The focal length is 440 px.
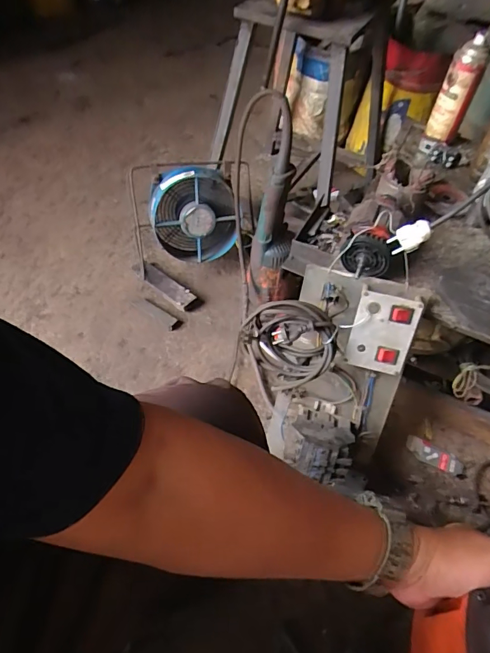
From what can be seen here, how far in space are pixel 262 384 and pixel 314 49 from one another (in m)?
0.90

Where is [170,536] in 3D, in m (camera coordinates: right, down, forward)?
(-0.045, 0.127, 0.269)

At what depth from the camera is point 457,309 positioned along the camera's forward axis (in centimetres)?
67.0

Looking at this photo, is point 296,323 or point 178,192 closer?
point 296,323

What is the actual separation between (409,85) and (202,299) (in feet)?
2.51

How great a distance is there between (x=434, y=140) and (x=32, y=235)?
0.98 m

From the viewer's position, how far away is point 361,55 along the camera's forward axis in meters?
1.15

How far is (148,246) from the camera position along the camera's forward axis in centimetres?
115.3

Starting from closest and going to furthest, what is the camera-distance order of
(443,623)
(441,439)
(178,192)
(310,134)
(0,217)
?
(443,623) → (441,439) → (178,192) → (0,217) → (310,134)

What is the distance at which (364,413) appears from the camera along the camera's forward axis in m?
0.75

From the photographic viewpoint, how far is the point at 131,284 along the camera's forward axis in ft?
3.49

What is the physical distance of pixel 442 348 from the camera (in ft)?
2.69

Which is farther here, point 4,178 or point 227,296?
point 4,178

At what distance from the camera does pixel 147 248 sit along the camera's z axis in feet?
3.77

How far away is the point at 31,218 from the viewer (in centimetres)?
117.7

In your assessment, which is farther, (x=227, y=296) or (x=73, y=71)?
(x=73, y=71)

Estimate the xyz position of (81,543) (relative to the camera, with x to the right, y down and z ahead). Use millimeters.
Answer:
(-94, 125, 255)

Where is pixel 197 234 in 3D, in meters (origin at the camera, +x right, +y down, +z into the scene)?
(-0.108, -0.208, 1.003)

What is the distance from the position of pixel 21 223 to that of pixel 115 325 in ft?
1.42

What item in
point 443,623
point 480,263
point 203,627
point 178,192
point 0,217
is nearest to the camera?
point 443,623

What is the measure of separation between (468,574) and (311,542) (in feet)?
0.45

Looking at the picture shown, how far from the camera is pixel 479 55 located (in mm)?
830

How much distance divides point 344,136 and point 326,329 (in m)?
0.98
